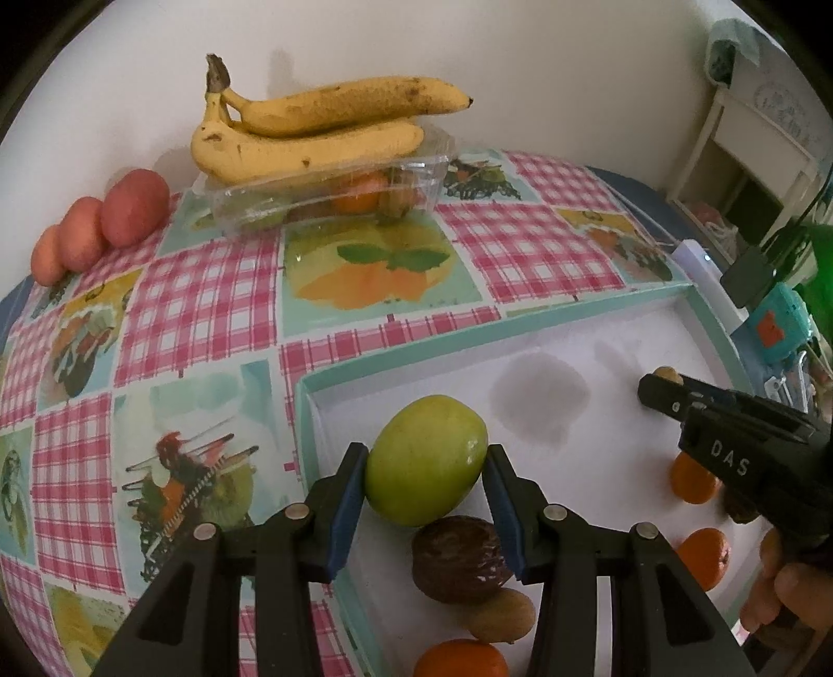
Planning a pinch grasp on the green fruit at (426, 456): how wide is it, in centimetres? Probably around 3.5 centimetres.
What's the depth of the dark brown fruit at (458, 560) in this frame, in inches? 3.5 inches.
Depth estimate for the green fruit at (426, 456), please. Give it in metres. It's about 0.093 metres away.
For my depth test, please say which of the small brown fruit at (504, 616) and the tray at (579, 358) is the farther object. I'd go with the tray.
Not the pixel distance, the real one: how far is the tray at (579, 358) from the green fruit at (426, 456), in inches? I'd say 4.6 inches.
